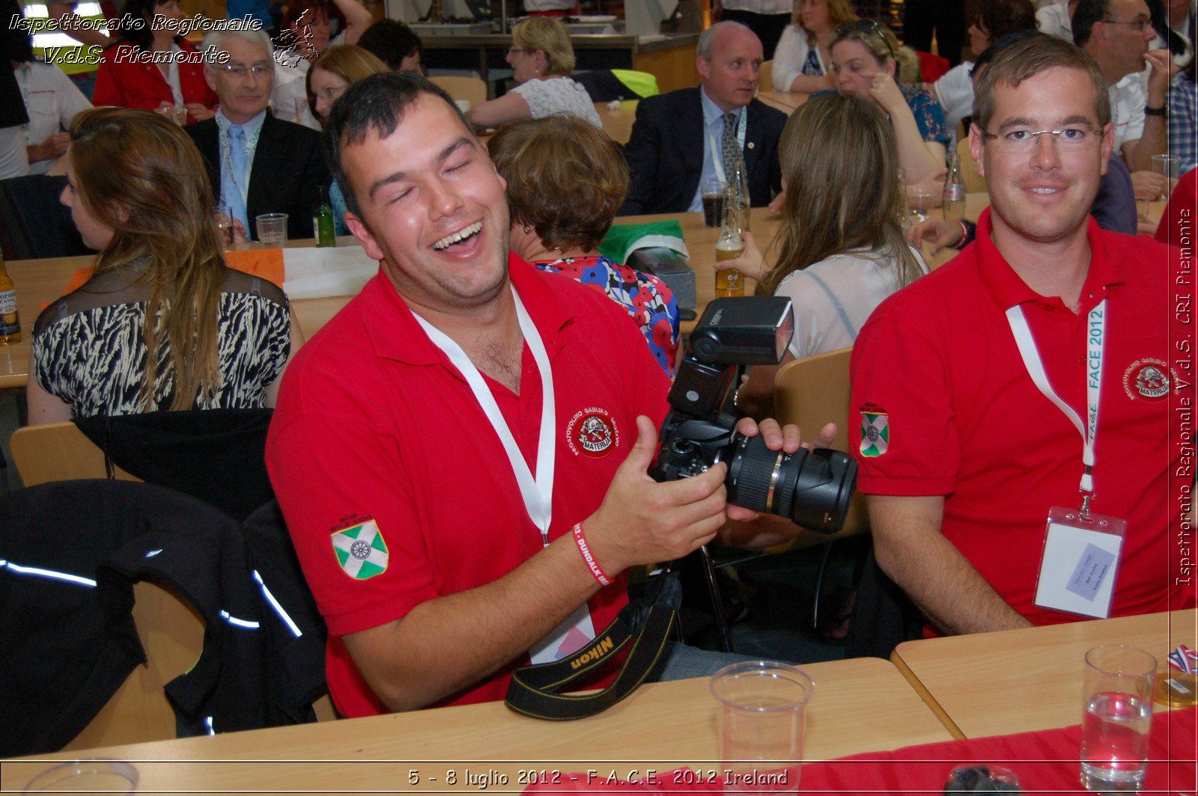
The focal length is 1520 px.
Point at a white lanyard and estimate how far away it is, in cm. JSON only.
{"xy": [491, 408], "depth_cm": 160.0}
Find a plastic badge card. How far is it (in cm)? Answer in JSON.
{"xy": [1080, 562], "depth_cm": 171.9}
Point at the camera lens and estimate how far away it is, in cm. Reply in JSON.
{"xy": [792, 482], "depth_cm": 144.7}
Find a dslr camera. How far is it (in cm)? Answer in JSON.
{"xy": [718, 418], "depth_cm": 145.3}
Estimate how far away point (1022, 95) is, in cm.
176.3
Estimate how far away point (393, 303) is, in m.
1.611
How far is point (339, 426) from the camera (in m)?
1.510
